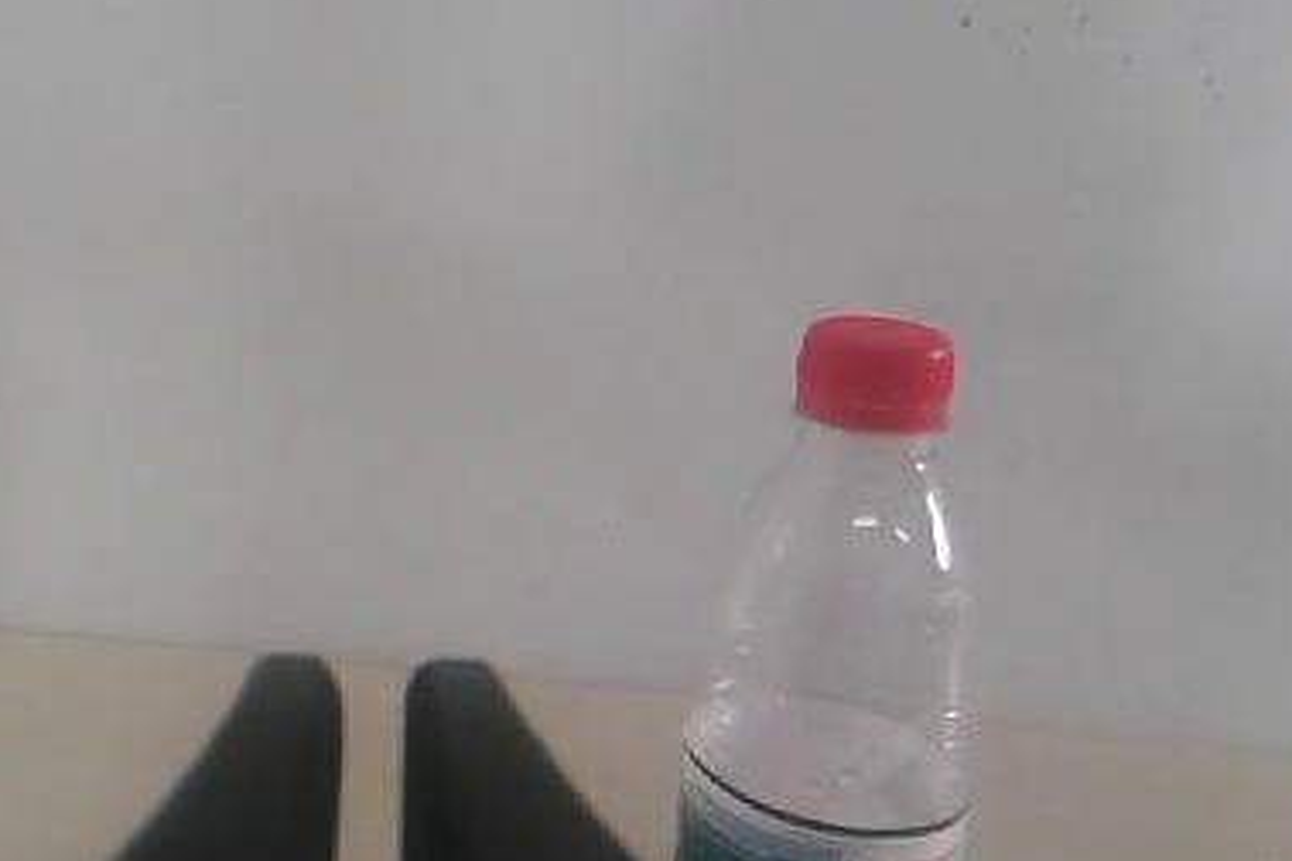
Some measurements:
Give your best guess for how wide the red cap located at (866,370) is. 3.3 centimeters.
